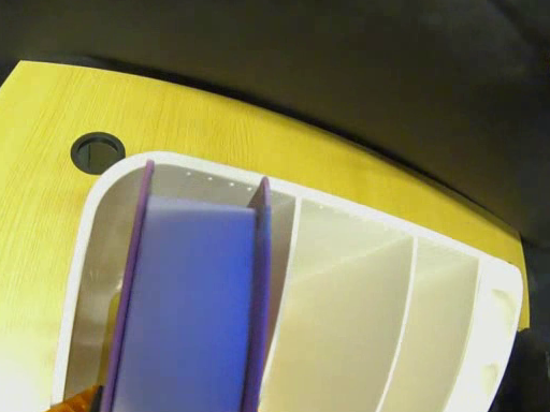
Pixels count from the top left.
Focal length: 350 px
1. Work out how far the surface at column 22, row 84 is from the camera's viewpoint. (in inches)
It's roughly 11.9 in from the lens.
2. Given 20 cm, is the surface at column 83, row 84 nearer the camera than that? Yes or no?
No
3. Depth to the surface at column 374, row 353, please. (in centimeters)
Looks like 19.2 cm.
